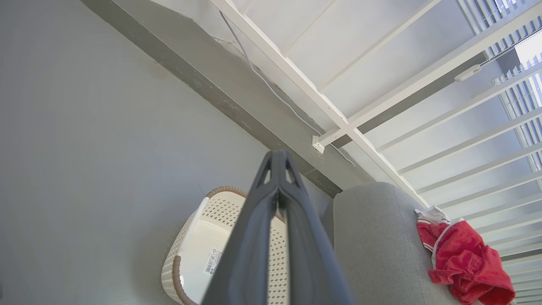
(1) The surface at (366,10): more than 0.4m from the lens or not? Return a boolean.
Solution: True
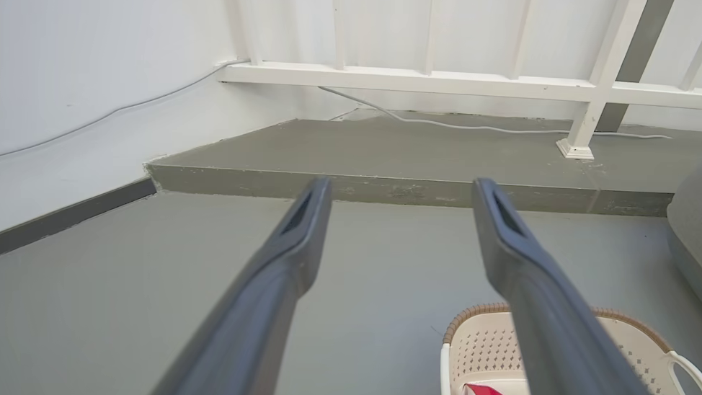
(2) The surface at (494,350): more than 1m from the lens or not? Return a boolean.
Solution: False
